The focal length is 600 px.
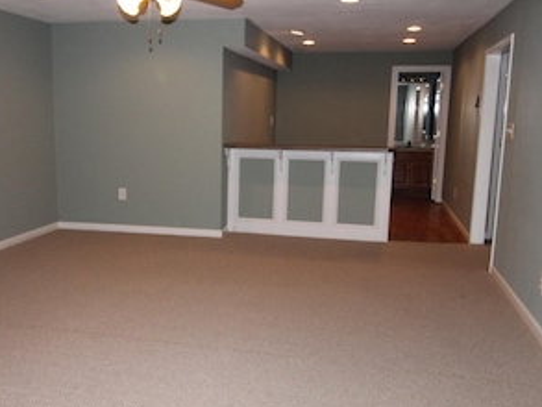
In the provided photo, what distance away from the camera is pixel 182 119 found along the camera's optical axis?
20.4 feet

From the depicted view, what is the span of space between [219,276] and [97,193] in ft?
7.71

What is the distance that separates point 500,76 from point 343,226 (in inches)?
82.9

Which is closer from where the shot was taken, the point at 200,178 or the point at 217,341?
the point at 217,341

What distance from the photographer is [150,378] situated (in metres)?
2.91

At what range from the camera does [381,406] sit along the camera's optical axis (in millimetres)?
2752

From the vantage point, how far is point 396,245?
246 inches

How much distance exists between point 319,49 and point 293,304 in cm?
568

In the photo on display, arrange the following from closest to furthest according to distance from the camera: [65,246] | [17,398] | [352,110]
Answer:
[17,398] < [65,246] < [352,110]

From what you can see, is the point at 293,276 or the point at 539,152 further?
the point at 293,276

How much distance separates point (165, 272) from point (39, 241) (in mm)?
1827

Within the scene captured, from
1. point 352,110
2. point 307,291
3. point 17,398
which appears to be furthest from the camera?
point 352,110

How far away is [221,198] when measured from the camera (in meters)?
6.30

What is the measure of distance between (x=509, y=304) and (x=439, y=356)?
1252 millimetres

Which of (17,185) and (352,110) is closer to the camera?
(17,185)

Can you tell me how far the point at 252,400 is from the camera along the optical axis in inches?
108

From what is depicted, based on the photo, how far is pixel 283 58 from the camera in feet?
28.4

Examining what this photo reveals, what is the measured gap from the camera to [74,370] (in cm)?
295

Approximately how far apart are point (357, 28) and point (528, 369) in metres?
4.50

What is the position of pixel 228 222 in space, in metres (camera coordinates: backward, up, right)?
(-6.66, -0.22, -0.49)

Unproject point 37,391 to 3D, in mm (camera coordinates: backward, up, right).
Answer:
(-2718, -893, -1110)

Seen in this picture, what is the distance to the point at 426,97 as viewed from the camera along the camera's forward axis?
10.4 m

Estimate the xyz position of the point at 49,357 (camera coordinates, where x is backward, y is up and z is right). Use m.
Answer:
(-3.09, -0.83, -1.20)
